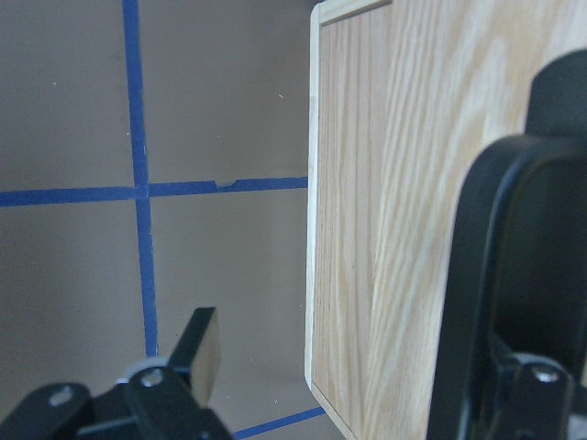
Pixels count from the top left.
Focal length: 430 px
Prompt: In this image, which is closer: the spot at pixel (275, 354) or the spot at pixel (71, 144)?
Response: the spot at pixel (71, 144)

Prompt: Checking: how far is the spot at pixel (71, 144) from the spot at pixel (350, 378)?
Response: 0.262m

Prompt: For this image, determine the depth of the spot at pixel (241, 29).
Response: 0.313m

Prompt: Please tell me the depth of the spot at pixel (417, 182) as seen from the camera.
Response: 0.238m

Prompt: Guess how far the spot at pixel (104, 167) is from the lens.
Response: 0.298m

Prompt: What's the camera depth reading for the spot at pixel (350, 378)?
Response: 0.330m

